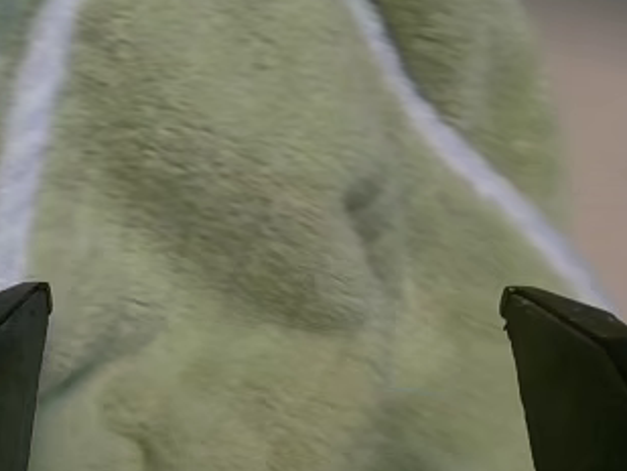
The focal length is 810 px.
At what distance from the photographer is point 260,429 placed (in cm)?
18.0

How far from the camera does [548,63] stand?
0.335 m

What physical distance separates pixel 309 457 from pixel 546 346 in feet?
0.265

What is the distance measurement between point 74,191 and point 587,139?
0.673 feet

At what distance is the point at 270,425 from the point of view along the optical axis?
0.180 m

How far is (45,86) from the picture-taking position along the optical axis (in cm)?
16.3

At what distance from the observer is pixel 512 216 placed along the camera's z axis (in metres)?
0.200

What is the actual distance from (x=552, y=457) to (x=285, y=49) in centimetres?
10.3

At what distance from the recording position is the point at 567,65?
33.6 cm

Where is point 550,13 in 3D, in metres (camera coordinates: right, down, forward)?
(0.100, -0.095, 0.361)

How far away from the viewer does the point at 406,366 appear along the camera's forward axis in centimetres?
19.8

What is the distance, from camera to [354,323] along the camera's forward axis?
18.9 centimetres

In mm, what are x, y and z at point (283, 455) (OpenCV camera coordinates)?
(-7, 49, 180)

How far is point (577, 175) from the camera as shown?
11.49 inches

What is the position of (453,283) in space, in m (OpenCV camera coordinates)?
(0.033, 0.012, 0.200)
